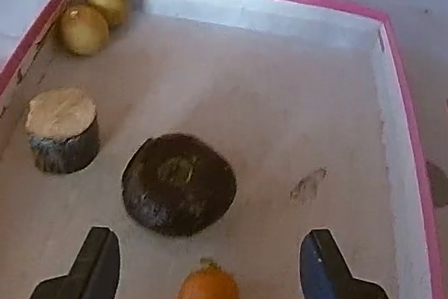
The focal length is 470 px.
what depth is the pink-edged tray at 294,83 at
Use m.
0.248
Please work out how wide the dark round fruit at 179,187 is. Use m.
0.040
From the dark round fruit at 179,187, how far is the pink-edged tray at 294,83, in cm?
10.4
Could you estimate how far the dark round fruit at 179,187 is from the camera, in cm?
17.2
